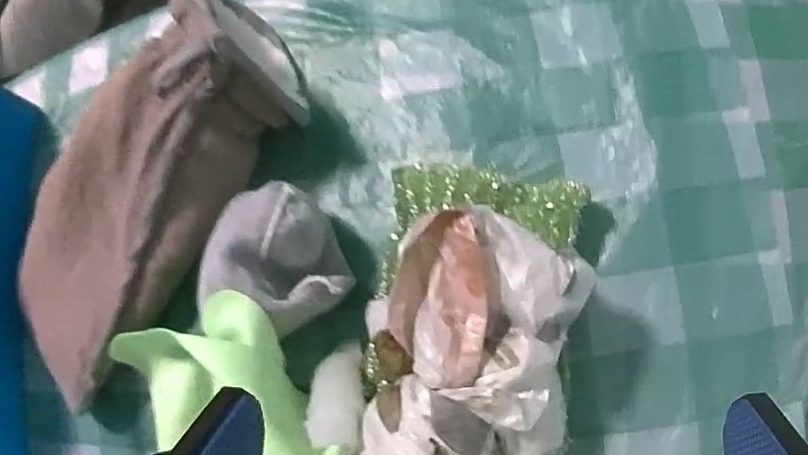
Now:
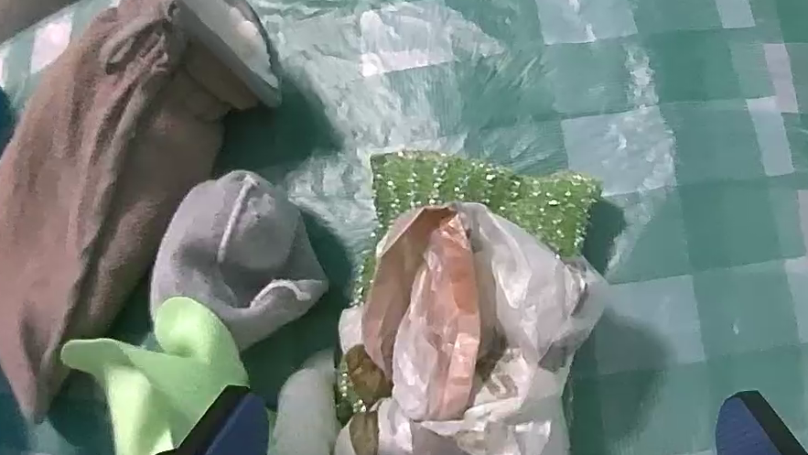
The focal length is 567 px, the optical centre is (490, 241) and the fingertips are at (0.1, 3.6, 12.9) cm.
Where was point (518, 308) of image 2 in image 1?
[518, 292]
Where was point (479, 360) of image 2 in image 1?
[486, 337]
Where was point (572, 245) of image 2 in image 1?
[566, 241]
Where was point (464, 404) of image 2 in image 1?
[474, 373]
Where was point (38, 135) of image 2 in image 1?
[89, 152]
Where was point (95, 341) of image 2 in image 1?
[146, 332]
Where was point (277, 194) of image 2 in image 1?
[310, 202]
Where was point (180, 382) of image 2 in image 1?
[227, 364]
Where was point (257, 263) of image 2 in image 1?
[294, 261]
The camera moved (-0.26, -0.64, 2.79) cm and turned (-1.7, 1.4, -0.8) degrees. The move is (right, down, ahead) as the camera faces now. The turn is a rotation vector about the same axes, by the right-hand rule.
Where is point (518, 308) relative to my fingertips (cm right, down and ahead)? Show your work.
Match in image 1: (518, 292)
Lens distortion: small
With the camera's turn undone = (518, 292) rotated by (1.7, -1.4, 0.8) degrees = (503, 275)
Parallax in y = 275 − 308 = -33 px
Pixels from centre = 275 − 241 = 34 px
Depth = (focal length × move down − pixels from centre × move ahead) / parallax = (567 × (-0.64) − 34 × 2.79) / (-33) = (-362.88 − 94.86) / (-33) = -457.74 / (-33) = 13.9 cm
Right of the camera = (x − centre x) × depth / focal length = (518 − 490) × 13.9 / 567 = 0.7 cm
Down from the camera = (y − centre y) × depth / focal length = (308 − 241) × 13.9 / 567 = 1.6 cm
Offset = (right, down, depth) − fingertips = (0.7, 1.6, 13.9) − (0.1, 3.6, 12.9) = (0.6, -2.0, 1.0) cm
Would the fingertips close on that exact spot? maybe
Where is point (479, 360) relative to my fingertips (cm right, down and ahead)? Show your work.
Match in image 1: (486, 337)
Lens distortion: small
With the camera's turn undone = (486, 337) rotated by (1.7, -1.4, 0.8) degrees = (471, 320)
Parallax in y = 320 − 360 = -40 px
Pixels from centre = 320 − 241 = 79 px
Depth = (focal length × move down − pixels from centre × move ahead) / parallax = (567 × (-0.64) − 79 × 2.79) / (-40) = (-362.88 − 220.41) / (-40) = -583.29 / (-40) = 14.6 cm
Right of the camera = (x − centre x) × depth / focal length = (479 − 490) × 14.6 / 567 = -0.3 cm
Down from the camera = (y − centre y) × depth / focal length = (360 − 241) × 14.6 / 567 = 3.1 cm
Offset = (right, down, depth) − fingertips = (-0.3, 3.1, 14.6) − (0.1, 3.6, 12.9) = (-0.4, -0.5, 1.7) cm
Would the fingertips close on that exact spot? no
